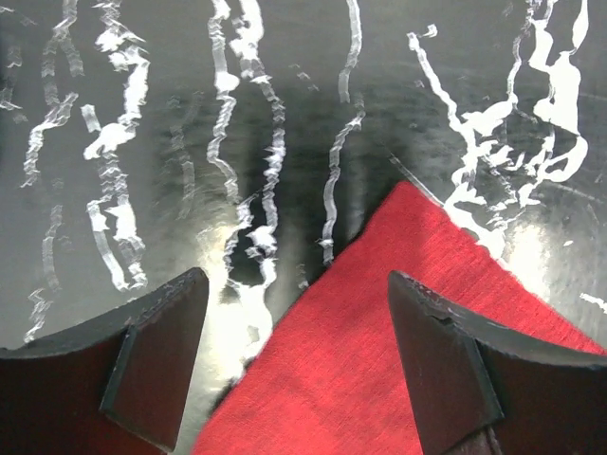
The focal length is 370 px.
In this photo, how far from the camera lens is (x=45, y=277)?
0.179 meters

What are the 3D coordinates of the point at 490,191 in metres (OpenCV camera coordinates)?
(0.081, -0.017, 0.161)

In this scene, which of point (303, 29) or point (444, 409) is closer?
point (444, 409)

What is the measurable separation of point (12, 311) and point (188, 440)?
110 millimetres

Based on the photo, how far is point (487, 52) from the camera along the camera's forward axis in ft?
0.496

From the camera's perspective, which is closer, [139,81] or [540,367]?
[540,367]

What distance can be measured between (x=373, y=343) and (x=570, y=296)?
92 mm

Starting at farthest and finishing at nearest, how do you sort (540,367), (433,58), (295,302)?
(295,302), (433,58), (540,367)

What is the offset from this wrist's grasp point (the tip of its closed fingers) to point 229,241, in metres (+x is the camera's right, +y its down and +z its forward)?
(-0.033, -0.015, 0.022)

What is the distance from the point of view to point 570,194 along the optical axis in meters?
0.159

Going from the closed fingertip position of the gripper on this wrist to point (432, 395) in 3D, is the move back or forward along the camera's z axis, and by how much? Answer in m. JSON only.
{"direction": "back", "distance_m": 0.053}

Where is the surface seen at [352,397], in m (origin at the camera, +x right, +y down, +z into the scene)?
(0.023, 0.082, 0.181)

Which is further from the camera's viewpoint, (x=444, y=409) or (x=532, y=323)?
(x=532, y=323)

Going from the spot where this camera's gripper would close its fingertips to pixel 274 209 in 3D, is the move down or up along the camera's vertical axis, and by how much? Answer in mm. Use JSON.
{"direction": "up", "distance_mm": 29}

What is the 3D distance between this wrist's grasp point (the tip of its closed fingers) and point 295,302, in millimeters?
29

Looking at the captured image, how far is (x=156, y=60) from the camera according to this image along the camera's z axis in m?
0.159

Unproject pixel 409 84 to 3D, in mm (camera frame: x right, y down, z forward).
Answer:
(44, -62, 155)

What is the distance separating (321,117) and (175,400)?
0.121 metres

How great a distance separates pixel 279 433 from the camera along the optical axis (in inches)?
7.36

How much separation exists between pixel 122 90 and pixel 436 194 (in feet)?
0.478

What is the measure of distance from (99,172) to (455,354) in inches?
6.44

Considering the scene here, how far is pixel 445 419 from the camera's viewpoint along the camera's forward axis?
8.9 centimetres

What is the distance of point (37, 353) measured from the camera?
61 millimetres

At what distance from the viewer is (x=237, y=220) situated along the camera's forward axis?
0.554ft

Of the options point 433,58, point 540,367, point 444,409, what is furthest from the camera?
point 433,58

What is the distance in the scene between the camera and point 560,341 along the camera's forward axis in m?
0.169

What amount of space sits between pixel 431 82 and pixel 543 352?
4.70 inches
